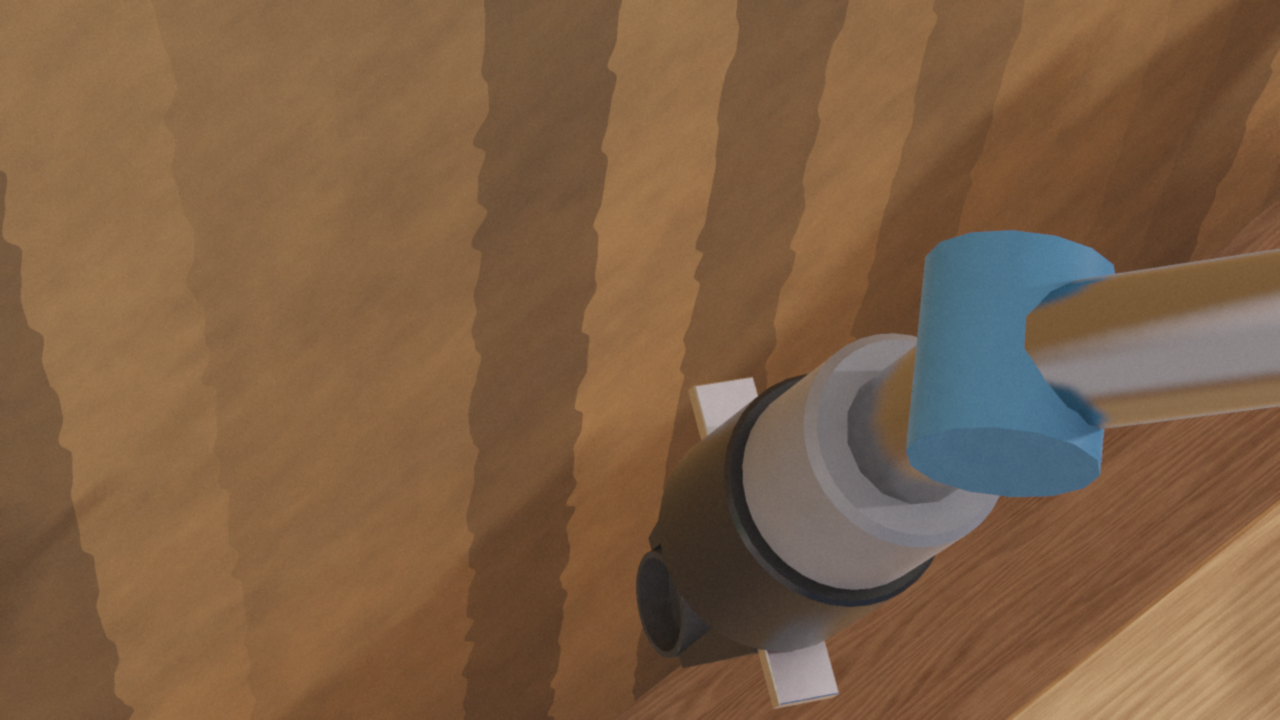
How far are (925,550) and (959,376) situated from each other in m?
0.101

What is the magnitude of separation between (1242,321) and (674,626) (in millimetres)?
363

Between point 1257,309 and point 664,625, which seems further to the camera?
point 664,625

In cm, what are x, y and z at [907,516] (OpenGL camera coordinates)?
(8.1, -4.7, -127.0)

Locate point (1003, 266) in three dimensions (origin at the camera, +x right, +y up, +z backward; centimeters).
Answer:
(10.4, 2.7, -119.9)

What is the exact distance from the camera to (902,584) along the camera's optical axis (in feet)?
4.343

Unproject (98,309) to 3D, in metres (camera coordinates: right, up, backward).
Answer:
(-0.168, 0.016, -1.295)

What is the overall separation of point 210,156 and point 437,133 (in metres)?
0.135

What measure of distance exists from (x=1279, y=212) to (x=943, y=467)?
1.244 meters

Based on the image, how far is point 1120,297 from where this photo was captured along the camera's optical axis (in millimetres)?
1177

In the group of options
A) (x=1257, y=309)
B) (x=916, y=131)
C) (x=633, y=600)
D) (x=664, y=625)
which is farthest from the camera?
(x=633, y=600)

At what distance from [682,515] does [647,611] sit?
122mm

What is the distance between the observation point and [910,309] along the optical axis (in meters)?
2.020

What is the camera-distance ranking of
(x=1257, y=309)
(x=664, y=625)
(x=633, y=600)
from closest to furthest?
(x=1257, y=309) → (x=664, y=625) → (x=633, y=600)

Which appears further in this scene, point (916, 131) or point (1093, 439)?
point (916, 131)

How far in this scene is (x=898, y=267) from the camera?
6.363 ft

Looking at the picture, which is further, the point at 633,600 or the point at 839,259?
the point at 633,600

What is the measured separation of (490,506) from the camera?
5.848ft

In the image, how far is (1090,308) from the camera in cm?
118.1

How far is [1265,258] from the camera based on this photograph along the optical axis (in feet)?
3.792

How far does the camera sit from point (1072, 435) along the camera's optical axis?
118.6 centimetres

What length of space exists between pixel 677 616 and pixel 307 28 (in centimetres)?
31.5

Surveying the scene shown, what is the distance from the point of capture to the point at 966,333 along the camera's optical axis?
47.07 inches
